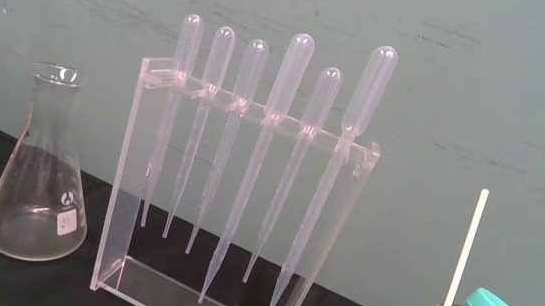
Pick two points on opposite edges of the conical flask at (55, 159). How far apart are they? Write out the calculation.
Actual size ≈ 15.4 cm
Edge pixels: (23, 259), (82, 78)
Apparent size = √((82 - 23)² + (259 - 78)²) = 190 px
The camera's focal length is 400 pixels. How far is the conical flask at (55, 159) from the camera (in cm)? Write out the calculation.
Depth = focal length × actual size / apparent size = 400 × 15.4 / 190 = 32.4 cm
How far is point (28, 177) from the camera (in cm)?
30.7
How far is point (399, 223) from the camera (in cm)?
64.8
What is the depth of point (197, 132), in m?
0.269
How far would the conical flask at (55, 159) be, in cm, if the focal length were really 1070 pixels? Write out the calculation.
Depth = focal length × actual size / apparent size = 1070 × 15.4 / 190 = 86.7 cm
